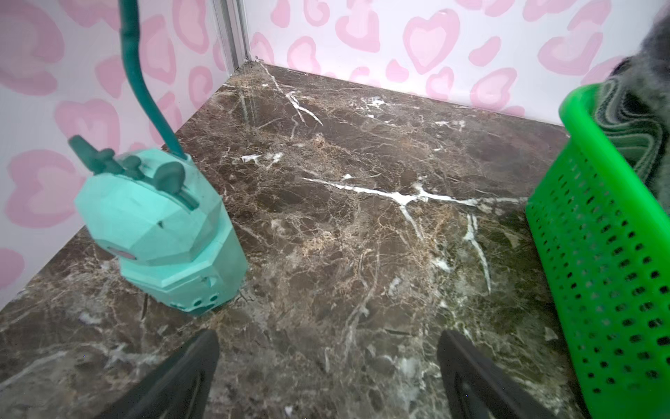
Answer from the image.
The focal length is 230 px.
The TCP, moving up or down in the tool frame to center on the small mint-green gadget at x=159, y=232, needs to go 34 mm up.
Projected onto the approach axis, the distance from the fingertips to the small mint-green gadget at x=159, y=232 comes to 23 mm.
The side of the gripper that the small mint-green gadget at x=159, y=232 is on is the left.
